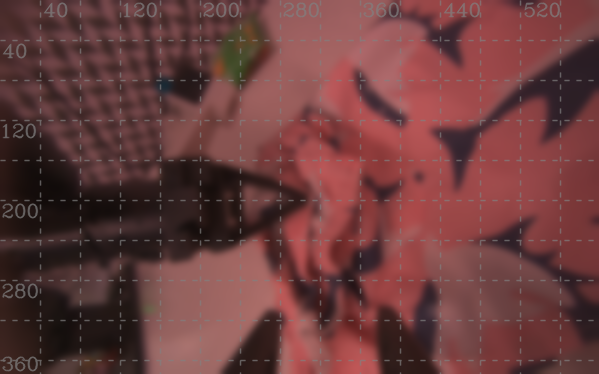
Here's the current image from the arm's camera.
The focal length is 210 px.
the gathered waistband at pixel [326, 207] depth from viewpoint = 0.170 metres.
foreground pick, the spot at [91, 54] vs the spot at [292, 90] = The spot at [292, 90].
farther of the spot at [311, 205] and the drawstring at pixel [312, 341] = The spot at [311, 205].
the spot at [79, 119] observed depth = 0.452 metres.
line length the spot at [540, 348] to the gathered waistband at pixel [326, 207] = 0.143 metres.
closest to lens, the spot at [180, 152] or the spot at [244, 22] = The spot at [180, 152].
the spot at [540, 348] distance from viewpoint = 0.116 metres.
